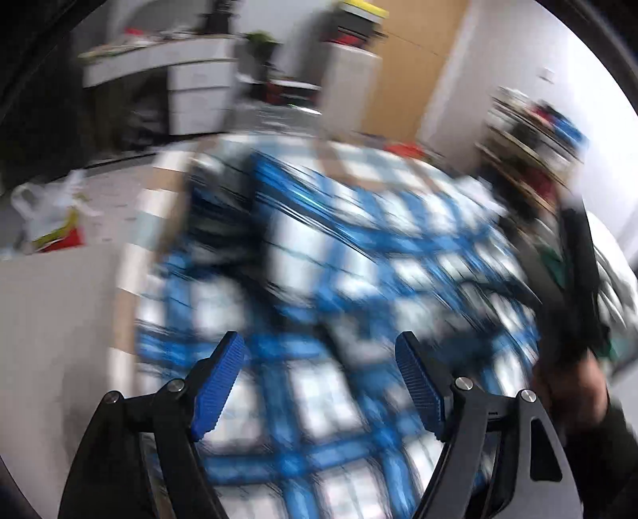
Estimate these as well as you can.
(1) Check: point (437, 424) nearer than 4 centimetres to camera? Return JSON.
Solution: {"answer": false}
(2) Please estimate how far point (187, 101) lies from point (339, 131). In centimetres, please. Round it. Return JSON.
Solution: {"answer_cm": 95}
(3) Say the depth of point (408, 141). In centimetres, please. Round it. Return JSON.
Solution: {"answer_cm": 202}
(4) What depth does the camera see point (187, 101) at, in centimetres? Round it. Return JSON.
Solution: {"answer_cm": 98}
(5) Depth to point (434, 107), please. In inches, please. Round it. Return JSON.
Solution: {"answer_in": 67}
